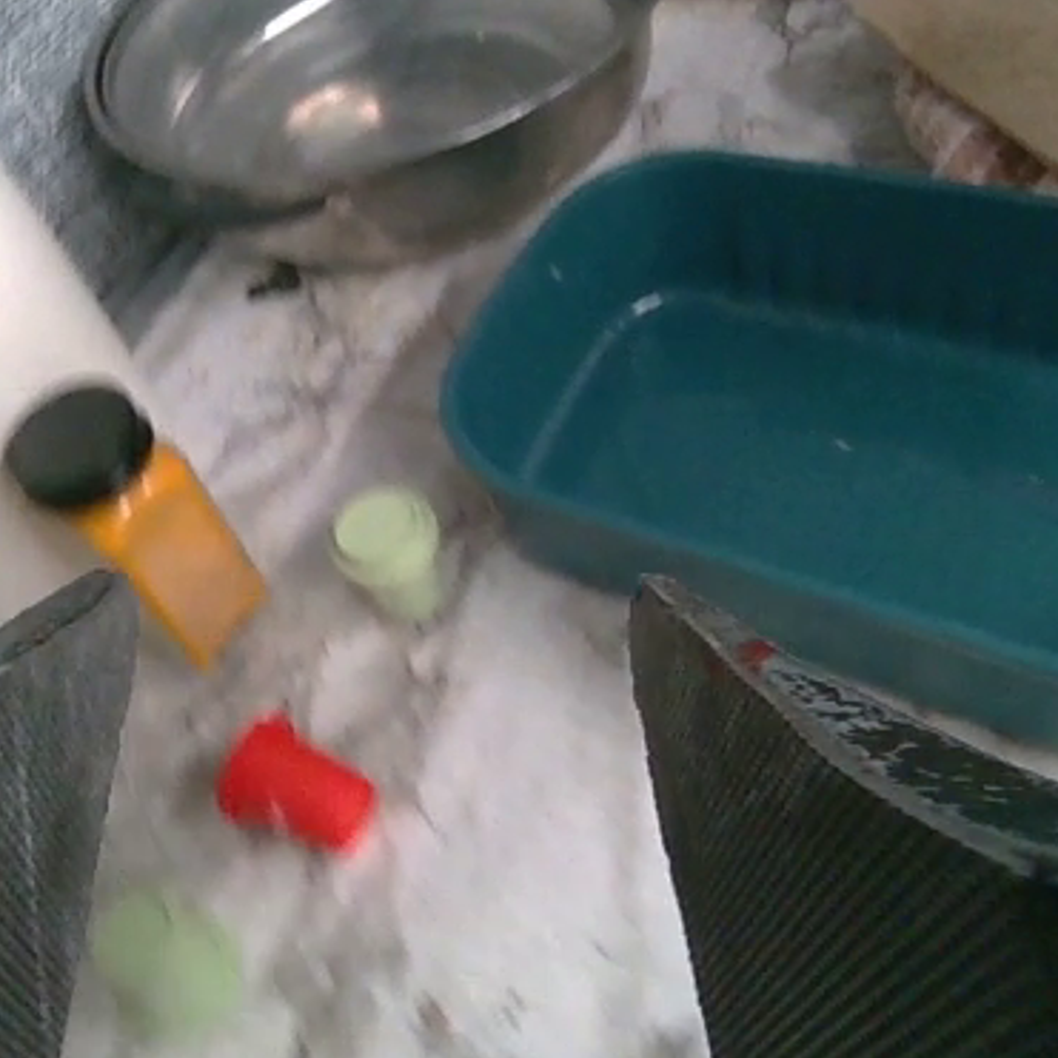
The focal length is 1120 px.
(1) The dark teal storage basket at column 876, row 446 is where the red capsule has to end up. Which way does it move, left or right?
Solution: right
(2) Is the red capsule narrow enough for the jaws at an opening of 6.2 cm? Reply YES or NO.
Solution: YES.
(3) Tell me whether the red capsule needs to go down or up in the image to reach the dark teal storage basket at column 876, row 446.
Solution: up
